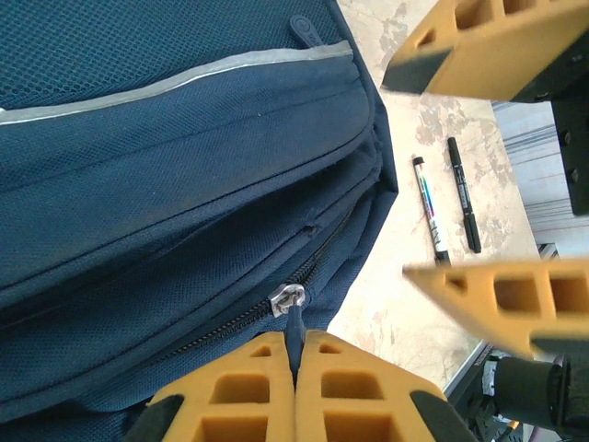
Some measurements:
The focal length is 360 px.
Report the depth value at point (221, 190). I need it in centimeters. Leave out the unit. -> 13.7
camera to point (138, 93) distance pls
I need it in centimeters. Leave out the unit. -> 13.0
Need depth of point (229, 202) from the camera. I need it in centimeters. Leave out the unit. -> 13.8
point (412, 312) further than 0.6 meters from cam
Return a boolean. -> false
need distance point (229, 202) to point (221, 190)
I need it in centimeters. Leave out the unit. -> 0.6
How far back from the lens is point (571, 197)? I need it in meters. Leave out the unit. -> 0.141
